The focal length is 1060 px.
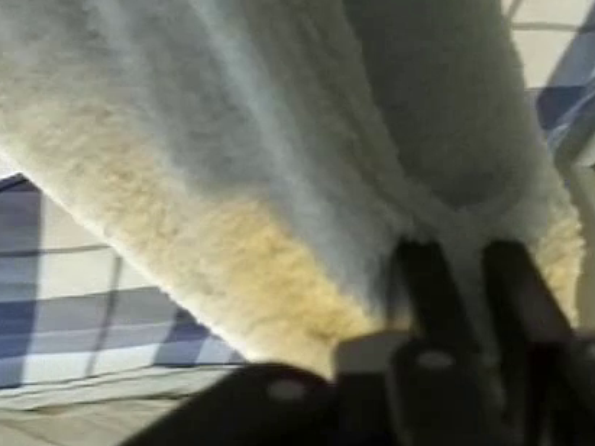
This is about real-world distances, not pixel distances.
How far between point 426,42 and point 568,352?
6.3 centimetres

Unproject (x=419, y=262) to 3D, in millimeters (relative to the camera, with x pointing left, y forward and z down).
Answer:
(-18, 160, 6)

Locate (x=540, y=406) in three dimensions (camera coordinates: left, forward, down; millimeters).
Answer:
(-31, 138, 23)

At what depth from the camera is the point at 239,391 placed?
0.394ft

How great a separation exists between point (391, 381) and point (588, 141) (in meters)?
1.735

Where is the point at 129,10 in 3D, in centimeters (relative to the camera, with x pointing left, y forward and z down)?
(2.8, 17.4, -3.5)

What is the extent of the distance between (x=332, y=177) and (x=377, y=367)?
3.6 cm

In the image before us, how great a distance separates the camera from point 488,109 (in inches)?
6.75

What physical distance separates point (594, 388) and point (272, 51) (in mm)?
70

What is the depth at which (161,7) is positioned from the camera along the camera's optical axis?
0.172 meters

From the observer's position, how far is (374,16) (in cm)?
17.4

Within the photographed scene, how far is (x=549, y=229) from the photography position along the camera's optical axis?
0.165m

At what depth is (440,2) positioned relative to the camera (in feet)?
0.571

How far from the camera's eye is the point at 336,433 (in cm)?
12.2

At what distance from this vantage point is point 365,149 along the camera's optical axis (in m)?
0.162

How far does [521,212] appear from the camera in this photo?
0.543 feet
